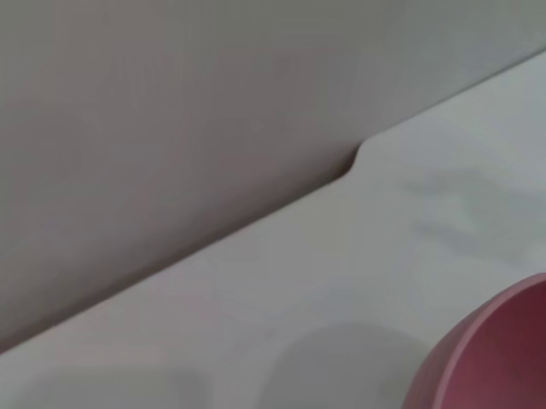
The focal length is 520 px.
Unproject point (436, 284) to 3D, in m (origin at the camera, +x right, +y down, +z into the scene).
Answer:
(0.124, 0.057, 0.384)

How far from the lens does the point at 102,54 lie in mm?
249

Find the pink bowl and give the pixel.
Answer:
(503, 358)

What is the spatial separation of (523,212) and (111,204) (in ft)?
1.107

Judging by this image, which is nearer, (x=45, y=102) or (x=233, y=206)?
(x=45, y=102)

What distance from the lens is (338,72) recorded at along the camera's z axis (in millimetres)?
388

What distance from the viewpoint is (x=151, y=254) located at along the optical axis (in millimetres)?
389

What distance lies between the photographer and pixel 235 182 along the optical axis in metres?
0.398

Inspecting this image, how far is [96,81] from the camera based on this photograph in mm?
257

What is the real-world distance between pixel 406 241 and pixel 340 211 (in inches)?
2.22

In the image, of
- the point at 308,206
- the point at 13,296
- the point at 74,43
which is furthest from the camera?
the point at 308,206

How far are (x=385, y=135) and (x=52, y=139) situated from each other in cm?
32.6

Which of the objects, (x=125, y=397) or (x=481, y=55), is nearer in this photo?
(x=125, y=397)

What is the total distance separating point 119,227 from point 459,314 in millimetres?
242

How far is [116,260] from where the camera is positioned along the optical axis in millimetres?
367

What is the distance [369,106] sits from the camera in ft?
1.491

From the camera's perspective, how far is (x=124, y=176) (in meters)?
0.315

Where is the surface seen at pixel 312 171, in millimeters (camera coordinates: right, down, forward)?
(41, -32, 468)
